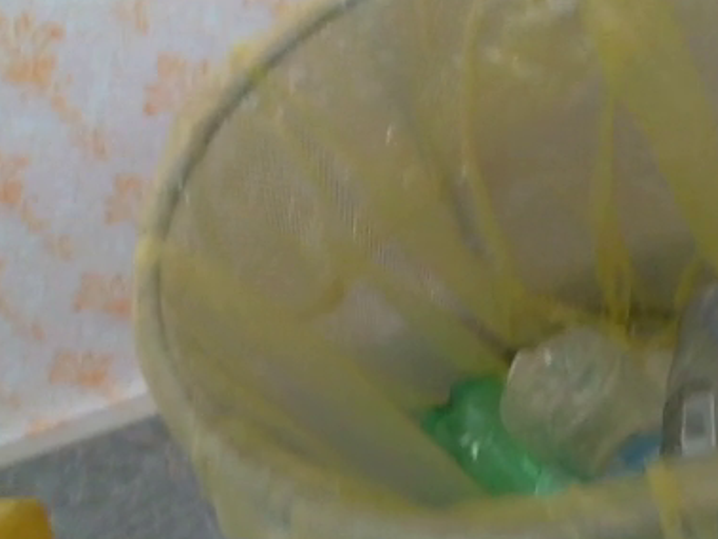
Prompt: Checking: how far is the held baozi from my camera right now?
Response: No held baozi visible

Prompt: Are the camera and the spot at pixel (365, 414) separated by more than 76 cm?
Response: No

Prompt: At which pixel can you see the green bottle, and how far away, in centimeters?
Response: (483, 426), 40.2 cm

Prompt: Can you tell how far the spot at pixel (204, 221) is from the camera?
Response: 28.4 cm

